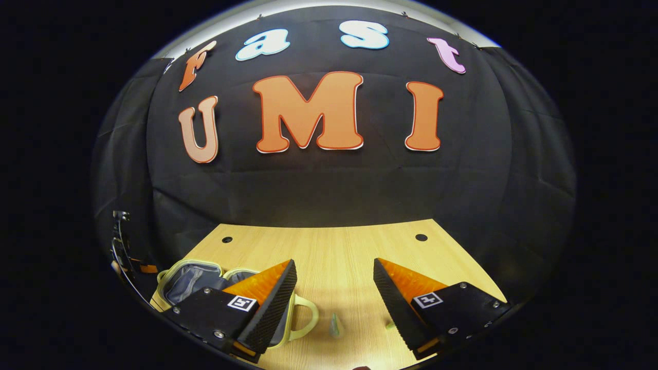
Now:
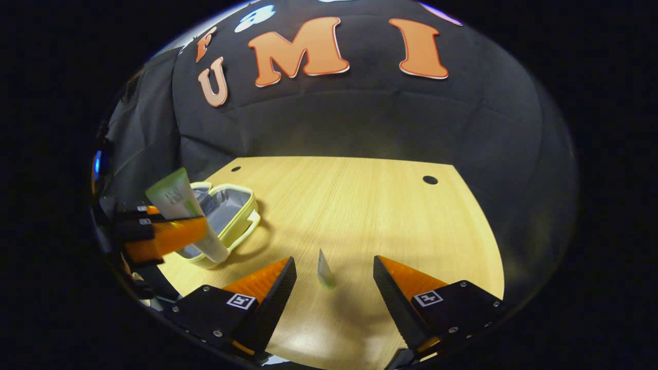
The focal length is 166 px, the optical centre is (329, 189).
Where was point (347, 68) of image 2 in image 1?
[361, 144]
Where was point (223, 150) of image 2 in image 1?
[205, 215]
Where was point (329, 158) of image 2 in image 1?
[329, 229]
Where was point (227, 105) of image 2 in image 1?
[215, 165]
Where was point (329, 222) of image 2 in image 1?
[367, 294]
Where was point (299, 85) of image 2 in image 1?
[308, 158]
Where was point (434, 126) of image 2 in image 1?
[422, 193]
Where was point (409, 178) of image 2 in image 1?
[405, 239]
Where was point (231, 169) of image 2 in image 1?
[222, 239]
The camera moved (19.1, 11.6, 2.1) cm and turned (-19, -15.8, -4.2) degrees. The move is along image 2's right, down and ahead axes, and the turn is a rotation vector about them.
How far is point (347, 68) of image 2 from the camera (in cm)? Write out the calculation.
Match in image 1: (361, 144)
Lens distortion: too large to triangulate
Depth by eye ~ 38.4 cm
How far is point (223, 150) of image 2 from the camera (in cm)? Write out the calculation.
Match in image 1: (205, 215)
Lens distortion: too large to triangulate
Depth by eye ~ 83.0 cm
